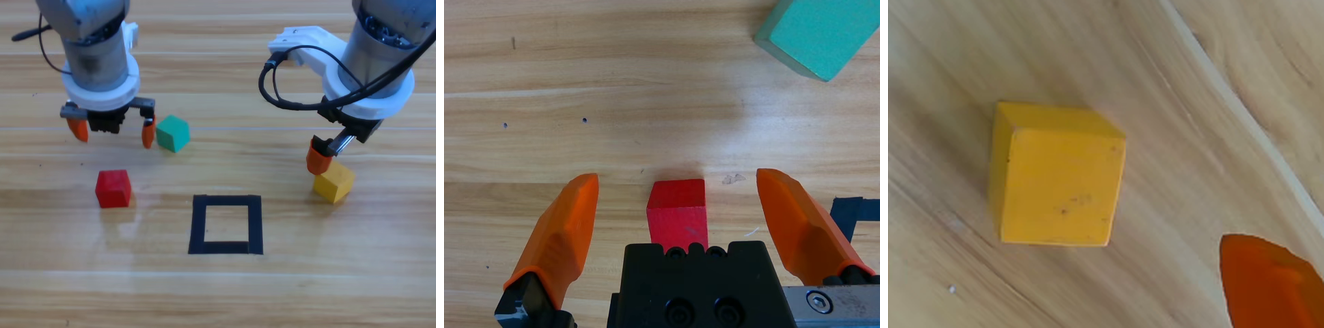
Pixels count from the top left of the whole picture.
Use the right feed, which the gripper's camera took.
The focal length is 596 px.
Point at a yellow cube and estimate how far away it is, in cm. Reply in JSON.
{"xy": [1058, 172], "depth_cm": 19.8}
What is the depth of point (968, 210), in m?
0.239
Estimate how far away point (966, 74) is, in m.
0.218
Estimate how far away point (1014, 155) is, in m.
0.193
